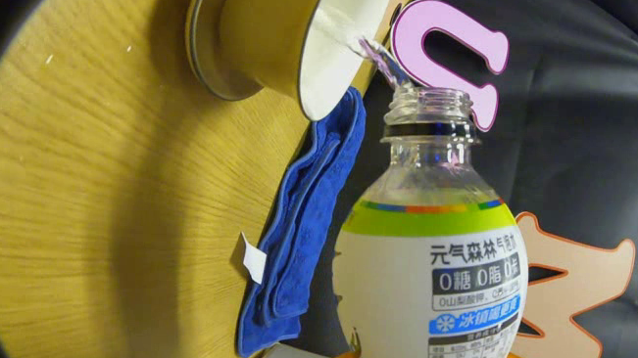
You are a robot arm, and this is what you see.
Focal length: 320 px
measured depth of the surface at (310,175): 14.1 inches
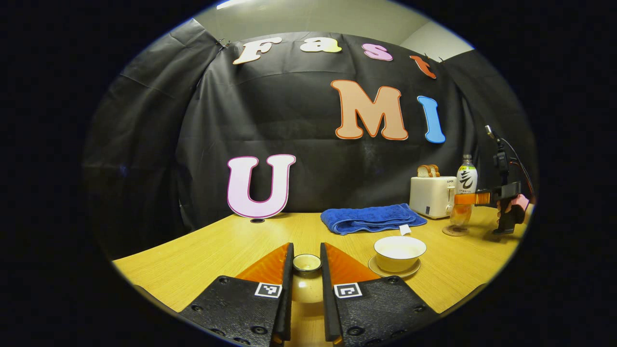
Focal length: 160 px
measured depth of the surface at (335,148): 26.1 inches
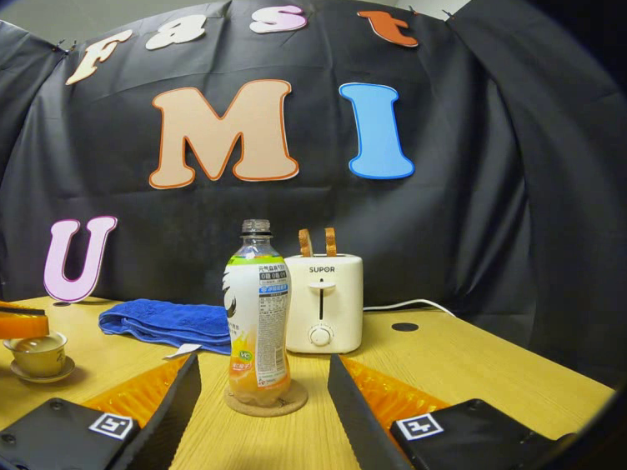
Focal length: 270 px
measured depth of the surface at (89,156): 24.2 inches
